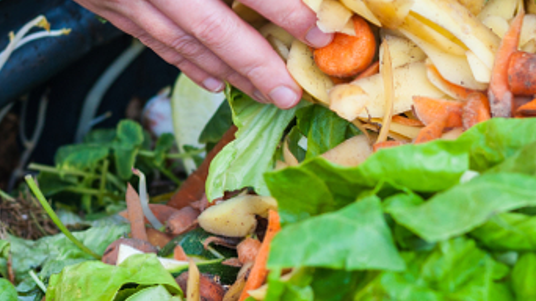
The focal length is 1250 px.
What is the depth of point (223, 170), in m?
0.597
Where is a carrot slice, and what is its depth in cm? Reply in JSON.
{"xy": [248, 287], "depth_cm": 53.7}
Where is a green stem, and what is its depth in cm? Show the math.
Location: (55, 218)
Edges: (25, 176), (93, 257)
Size in pixels = √((93 − 25)² + (257 − 176)²) = 106 px
Actual size ≈ 5.3 cm
Depth = focal length × actual size / size in pixels = 1250 × 5.3 / 106 = 62.5 cm
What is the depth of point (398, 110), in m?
0.552
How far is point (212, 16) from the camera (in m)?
0.559
